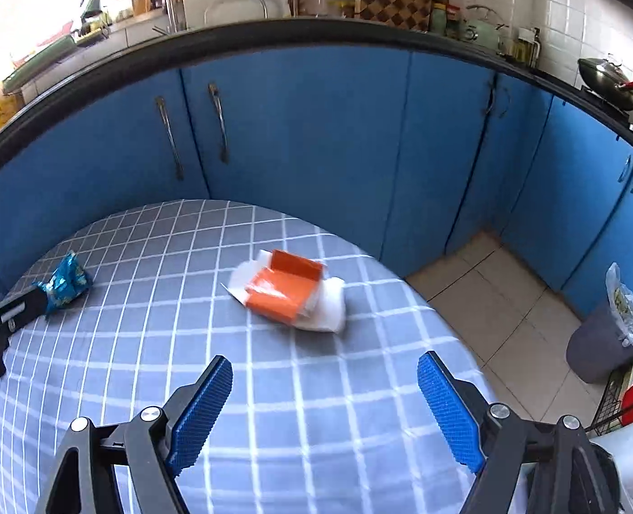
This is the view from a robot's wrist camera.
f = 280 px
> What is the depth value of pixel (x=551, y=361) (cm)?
Roughly 67.0 centimeters.
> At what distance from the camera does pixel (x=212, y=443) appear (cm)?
I'd estimate 11.5 centimeters.
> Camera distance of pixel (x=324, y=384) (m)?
Looks like 0.140 meters.
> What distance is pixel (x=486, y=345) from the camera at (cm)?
74.8 centimeters from the camera.
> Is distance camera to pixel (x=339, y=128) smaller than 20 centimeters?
no
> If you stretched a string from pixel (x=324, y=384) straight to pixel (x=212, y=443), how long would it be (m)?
Roughly 0.071 meters in a straight line.
